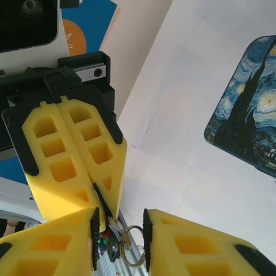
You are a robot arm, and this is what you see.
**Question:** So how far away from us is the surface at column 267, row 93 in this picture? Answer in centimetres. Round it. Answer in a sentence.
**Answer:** Along the camera's viewing axis, the surface at column 267, row 93 is 23cm out.

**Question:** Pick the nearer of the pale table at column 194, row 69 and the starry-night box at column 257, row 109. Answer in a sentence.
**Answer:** Between the pale table at column 194, row 69 and the starry-night box at column 257, row 109, the one that comes first in depth is the starry-night box.

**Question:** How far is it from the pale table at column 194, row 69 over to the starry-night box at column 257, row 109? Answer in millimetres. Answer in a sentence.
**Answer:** The distance from the pale table at column 194, row 69 to the starry-night box at column 257, row 109 is 265mm.

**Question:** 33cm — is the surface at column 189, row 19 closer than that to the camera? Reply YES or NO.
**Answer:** NO

